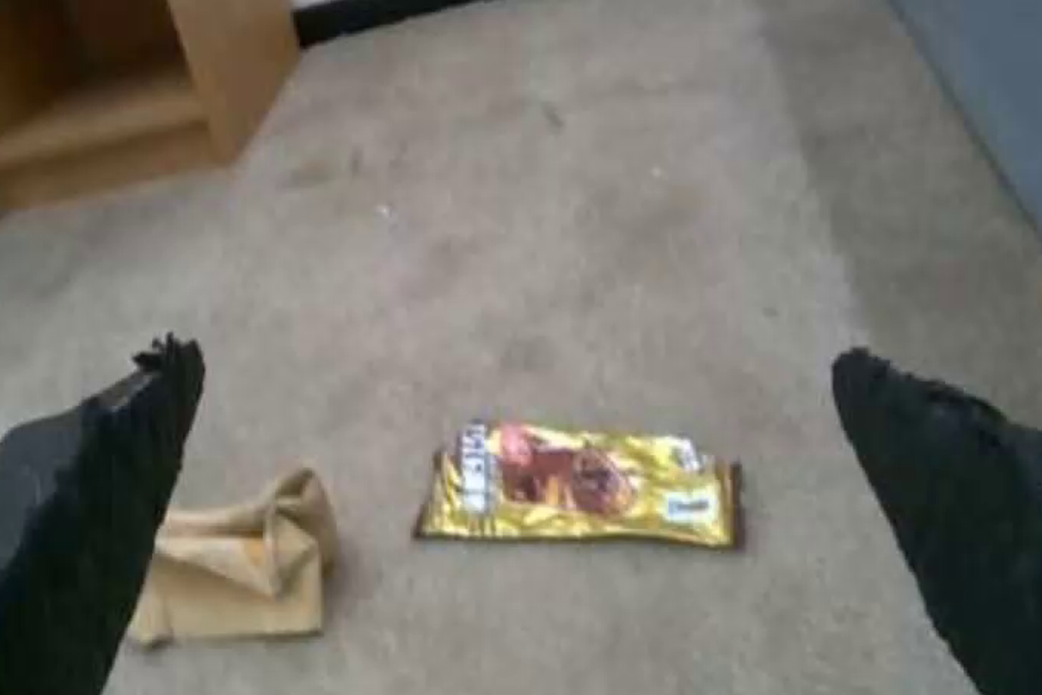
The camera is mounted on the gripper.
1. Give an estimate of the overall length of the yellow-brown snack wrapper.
At full length, the yellow-brown snack wrapper measures close to 199 mm.
